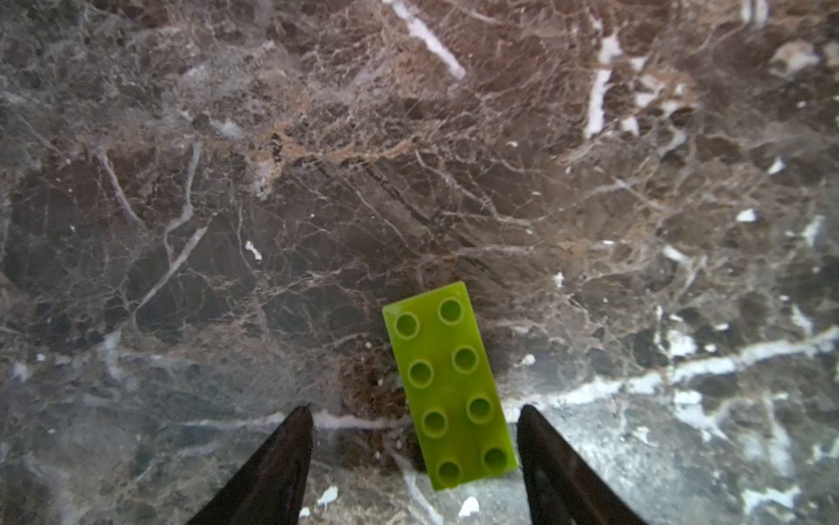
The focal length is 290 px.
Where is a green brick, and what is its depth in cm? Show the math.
Pixel: (432, 325)
Opposite edges: (407, 399), (491, 374)
Size in pixels = √((491 - 407)² + (399 - 374)²) = 88 px
True size ≈ 3.0 cm
Distance from the camera = focal length × true size / size in pixels = 290 × 3.0 / 88 = 9.9 cm
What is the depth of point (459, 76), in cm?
11.9
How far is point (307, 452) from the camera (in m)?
0.092
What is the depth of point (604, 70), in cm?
11.5
